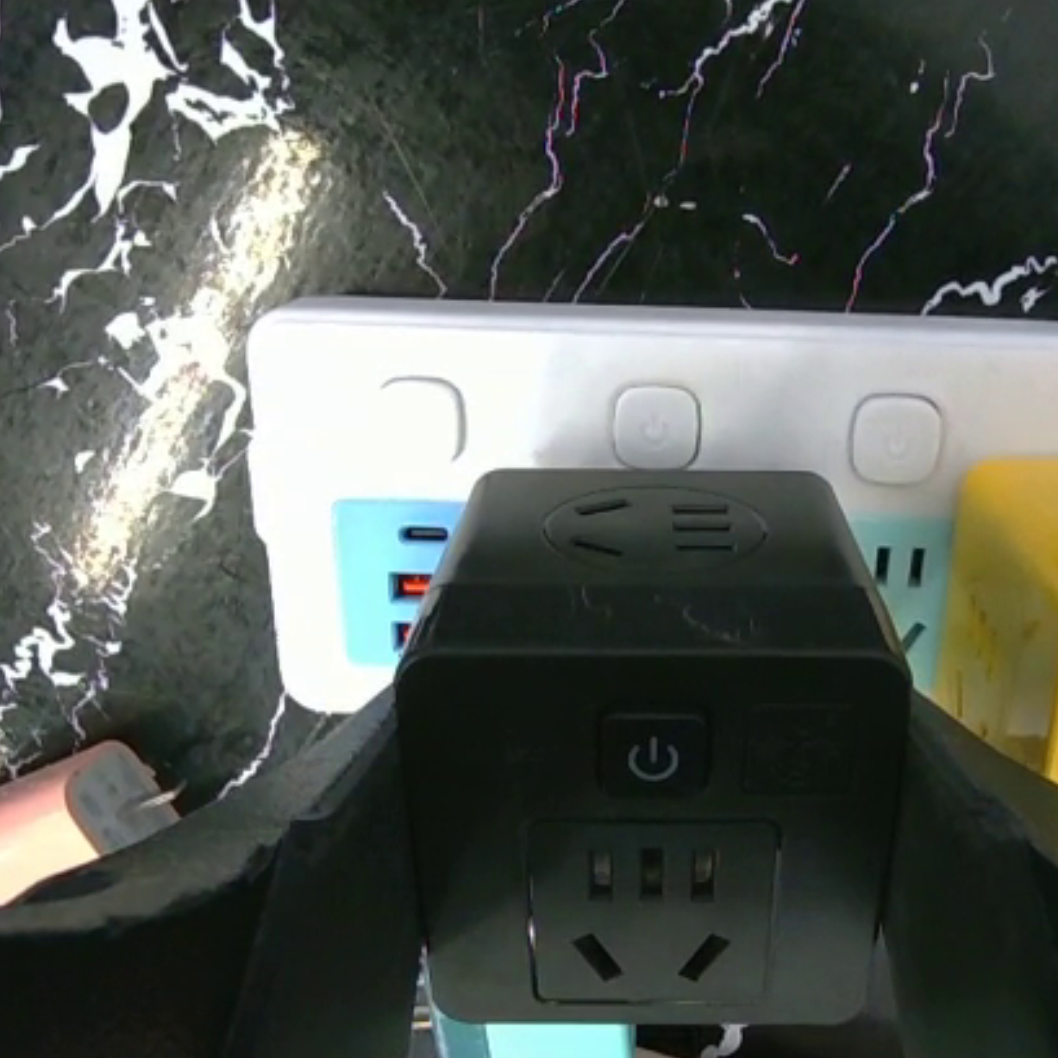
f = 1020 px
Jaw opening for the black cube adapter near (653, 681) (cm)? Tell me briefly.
The black cube adapter near (653, 681): about 5.9 cm.

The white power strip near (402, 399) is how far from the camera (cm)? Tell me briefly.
I'd estimate 17.8 cm.

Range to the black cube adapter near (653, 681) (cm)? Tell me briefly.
Somewhere near 11.4 cm.

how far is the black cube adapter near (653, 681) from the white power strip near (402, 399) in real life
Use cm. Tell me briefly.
Estimated: 8.9 cm.

